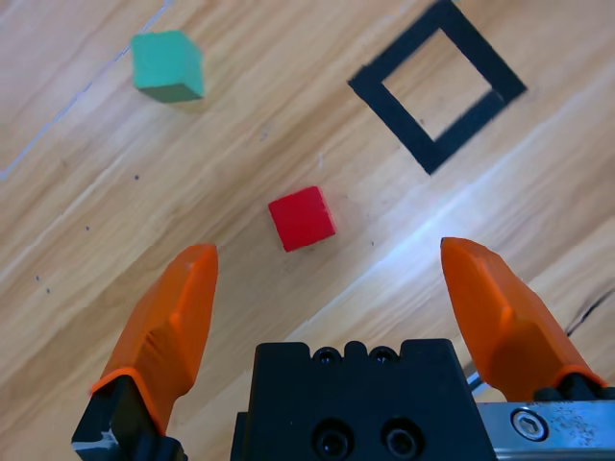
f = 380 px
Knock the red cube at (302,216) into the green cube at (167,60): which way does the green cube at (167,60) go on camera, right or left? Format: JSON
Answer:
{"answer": "left"}
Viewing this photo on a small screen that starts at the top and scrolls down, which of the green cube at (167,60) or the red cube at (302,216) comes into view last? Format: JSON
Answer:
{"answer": "the red cube"}
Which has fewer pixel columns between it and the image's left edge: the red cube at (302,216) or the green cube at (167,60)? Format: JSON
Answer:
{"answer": "the green cube"}
